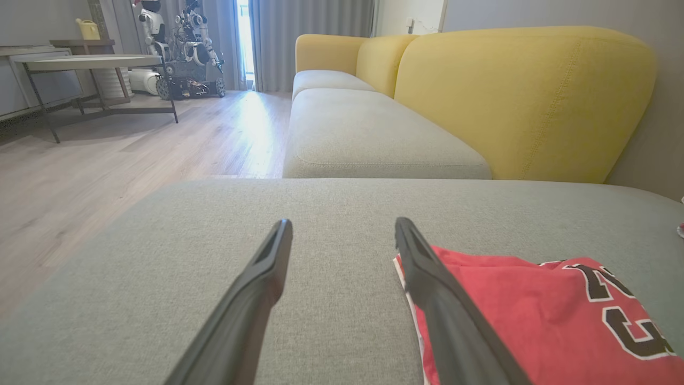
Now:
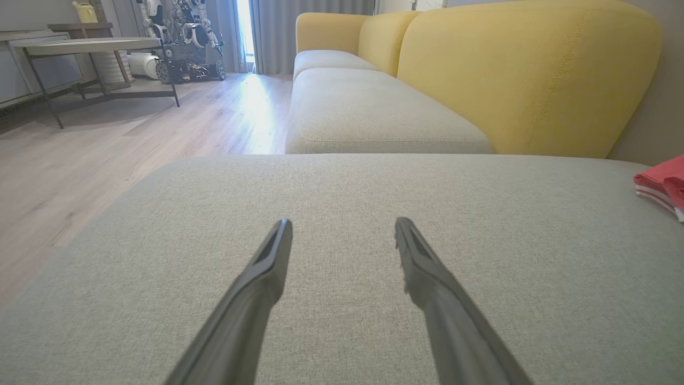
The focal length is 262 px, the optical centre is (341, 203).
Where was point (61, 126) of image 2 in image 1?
[57, 140]
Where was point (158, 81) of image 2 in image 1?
[158, 97]
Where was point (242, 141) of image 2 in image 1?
[240, 159]
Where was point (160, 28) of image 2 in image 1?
[162, 45]
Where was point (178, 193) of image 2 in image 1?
[170, 222]
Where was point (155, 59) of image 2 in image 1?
[155, 75]
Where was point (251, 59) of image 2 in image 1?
[251, 77]
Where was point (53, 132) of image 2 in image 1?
[49, 147]
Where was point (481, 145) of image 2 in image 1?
[479, 168]
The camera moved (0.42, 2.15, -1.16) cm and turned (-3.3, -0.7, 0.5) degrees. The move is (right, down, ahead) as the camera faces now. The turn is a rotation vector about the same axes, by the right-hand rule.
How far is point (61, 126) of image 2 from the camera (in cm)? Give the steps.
Match in image 1: (57, 140)
Lens distortion: too large to triangulate
Estimated depth ≈ 152.9 cm
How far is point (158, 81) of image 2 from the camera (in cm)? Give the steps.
Match in image 1: (158, 97)
Lens distortion: small
Without the rotation = (158, 97) rotated by (3.3, 0.7, -0.5) degrees = (157, 82)
Parallax in x = 157 − 158 = -1 px, too small to triangulate
Estimated depth ≈ 277.4 cm
